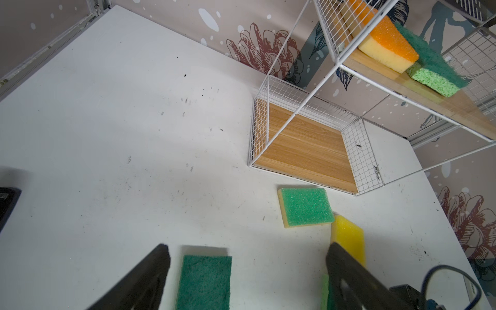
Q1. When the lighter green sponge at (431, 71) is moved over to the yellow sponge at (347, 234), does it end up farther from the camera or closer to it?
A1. farther

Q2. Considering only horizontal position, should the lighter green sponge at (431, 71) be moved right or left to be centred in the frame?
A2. left

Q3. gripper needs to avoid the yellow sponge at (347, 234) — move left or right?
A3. left

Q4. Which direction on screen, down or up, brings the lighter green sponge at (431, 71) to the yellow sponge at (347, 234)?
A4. down

